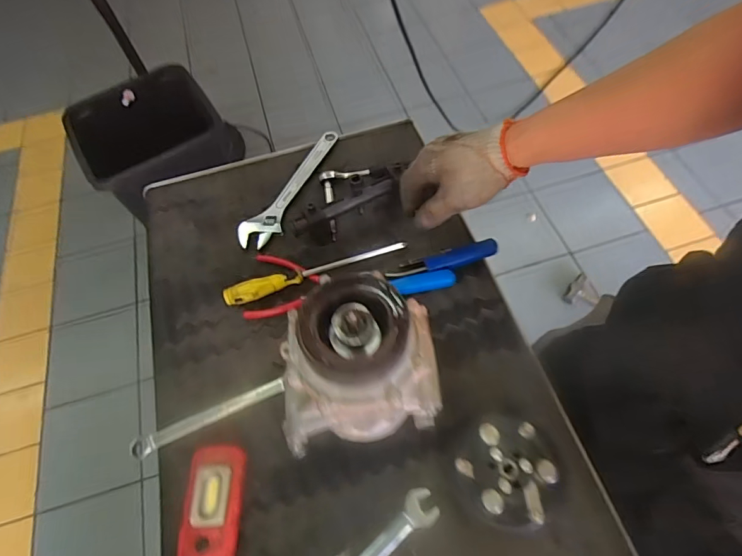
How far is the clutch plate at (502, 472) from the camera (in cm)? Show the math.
Edges: (509, 417), (509, 528)
True size across the view: about 11.3 cm
Apparent size = 528 - 417 = 111 px
Focal length: about 450 px
Distance = focal length * true size / apparent size = 450 * 11.3 / 111 = 45.8 cm
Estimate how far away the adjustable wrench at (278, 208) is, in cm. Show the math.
Edges: (338, 136), (239, 244)
True size across the view: about 22.9 cm
Apparent size = sqrt((338 - 239)^2 + (244 - 136)^2) = 147 px
Distance = focal length * true size / apparent size = 450 * 22.9 / 147 = 70.1 cm
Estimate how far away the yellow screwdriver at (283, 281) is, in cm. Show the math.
Edges: (223, 300), (402, 241)
True size across the view: about 25.7 cm
Apparent size = sqrt((402 - 223)^2 + (300 - 241)^2) = 188 px
Distance = focal length * true size / apparent size = 450 * 25.7 / 188 = 61.5 cm
